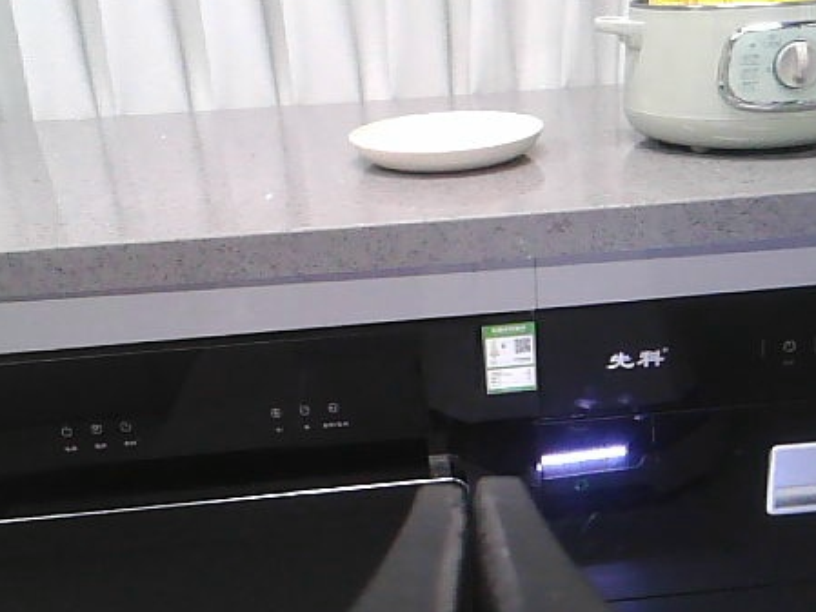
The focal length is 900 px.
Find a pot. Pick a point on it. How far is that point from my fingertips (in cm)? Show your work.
Where the fingertips would meet: pixel (466, 542), depth ≈ 12.0 cm
Pot: pixel (727, 73), depth ≈ 79.5 cm
Forward = object depth - fingertip depth = 79.5 - 12.0 = 67.5 cm
Right of the fingertips ≈ 23.1 cm
Down from the fingertips ≈ -24.5 cm
Total distance = sqrt(forward^2 + right^2 + down^2) = sqrt(67.5^2 + 23.1^2 + (-24.5)^2) = 75.4 cm
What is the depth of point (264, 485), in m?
0.795
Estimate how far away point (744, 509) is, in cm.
85.4
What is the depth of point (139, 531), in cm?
79.5
